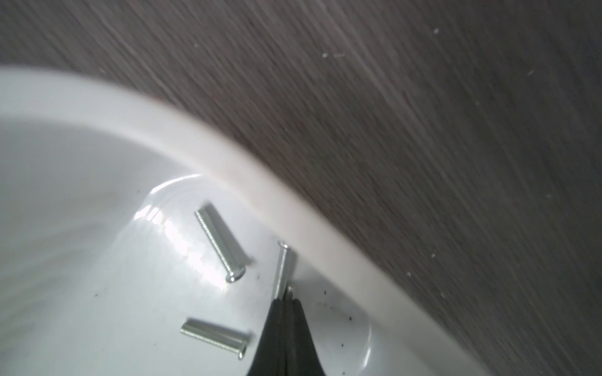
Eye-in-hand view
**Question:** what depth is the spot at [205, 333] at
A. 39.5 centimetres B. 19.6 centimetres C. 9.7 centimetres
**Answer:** C

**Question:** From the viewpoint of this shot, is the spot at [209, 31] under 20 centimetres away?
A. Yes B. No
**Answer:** A

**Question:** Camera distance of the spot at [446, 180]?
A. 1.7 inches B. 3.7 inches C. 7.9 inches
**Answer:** B

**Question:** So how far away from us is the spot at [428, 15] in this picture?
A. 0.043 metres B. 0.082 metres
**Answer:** B

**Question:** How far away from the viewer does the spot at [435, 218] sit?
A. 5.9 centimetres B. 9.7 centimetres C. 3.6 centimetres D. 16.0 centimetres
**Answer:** B

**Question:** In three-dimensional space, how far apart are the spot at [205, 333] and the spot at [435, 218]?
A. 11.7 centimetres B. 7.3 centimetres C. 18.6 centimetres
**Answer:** A

